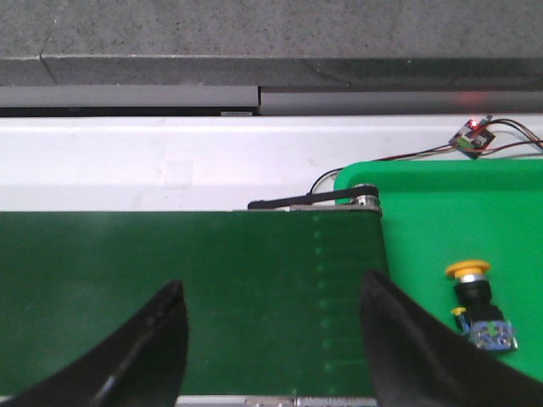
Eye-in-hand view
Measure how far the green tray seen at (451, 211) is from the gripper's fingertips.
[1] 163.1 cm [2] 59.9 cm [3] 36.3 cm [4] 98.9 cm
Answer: 3
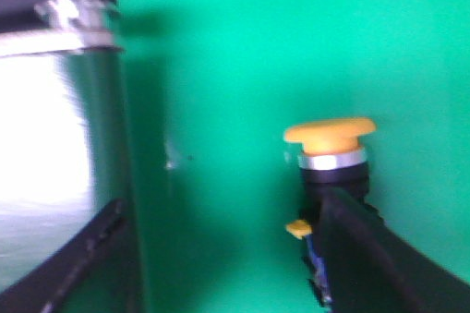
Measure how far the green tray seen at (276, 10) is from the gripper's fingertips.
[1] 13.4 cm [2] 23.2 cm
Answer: 1
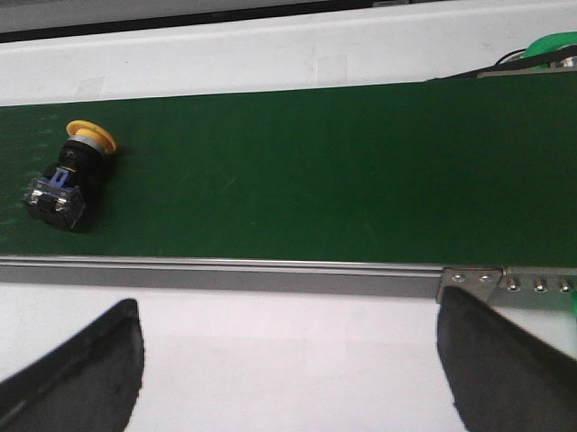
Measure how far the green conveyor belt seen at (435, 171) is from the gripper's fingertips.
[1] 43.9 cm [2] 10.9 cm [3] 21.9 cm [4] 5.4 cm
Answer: 3
